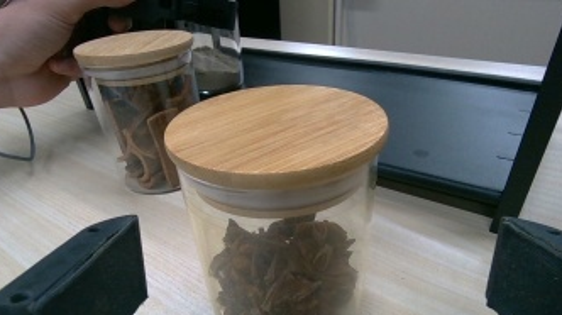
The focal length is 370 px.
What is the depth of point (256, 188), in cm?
9.0
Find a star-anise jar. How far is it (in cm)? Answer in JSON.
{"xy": [275, 146], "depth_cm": 9.9}
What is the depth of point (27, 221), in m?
0.226
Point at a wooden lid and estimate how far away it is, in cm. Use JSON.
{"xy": [127, 49], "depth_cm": 19.7}
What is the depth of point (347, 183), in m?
0.098
